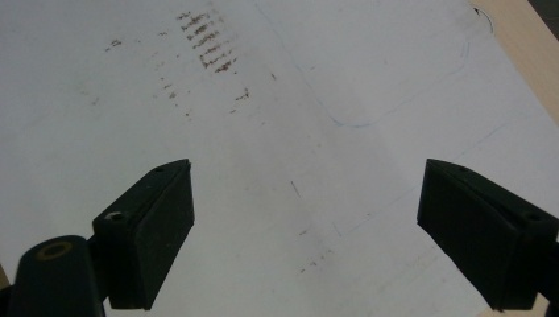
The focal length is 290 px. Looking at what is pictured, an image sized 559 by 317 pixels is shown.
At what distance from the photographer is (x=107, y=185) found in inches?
9.62

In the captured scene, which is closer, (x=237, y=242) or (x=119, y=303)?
(x=119, y=303)

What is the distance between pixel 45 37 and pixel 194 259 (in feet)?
0.799

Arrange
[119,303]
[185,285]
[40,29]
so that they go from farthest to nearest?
[40,29]
[185,285]
[119,303]

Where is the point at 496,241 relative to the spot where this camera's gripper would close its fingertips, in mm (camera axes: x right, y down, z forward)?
(43, 13, -44)

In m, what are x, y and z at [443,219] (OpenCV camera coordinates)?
(0.050, 0.019, 0.087)

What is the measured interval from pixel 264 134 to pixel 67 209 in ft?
0.584

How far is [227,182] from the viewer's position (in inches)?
9.93

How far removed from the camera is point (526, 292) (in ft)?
0.220

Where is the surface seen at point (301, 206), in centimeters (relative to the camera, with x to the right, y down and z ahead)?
(2.0, 4.3, 25.4)

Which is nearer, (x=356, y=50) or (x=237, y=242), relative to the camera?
(x=237, y=242)

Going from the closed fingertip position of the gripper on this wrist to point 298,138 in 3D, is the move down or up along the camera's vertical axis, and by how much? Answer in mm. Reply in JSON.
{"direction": "up", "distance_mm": 25}

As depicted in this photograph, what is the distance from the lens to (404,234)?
10.10 inches

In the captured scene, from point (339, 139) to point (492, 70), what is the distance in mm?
179

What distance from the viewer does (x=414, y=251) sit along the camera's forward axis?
0.255 m

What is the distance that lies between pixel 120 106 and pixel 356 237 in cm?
24.1

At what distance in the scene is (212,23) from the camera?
0.905 ft

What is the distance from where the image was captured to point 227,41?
0.274 metres

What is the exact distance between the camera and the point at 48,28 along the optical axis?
263mm

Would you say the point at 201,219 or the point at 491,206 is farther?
the point at 201,219

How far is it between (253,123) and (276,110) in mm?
24

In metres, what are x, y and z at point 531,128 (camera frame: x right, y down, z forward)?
(0.252, -0.029, 0.284)

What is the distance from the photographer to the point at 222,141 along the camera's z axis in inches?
10.15

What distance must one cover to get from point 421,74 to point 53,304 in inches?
12.42

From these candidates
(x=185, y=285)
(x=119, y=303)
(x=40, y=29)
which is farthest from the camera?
(x=40, y=29)

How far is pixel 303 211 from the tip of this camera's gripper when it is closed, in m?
0.147

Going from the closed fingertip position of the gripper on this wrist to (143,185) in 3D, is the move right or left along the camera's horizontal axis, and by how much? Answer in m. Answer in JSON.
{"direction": "left", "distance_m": 0.046}
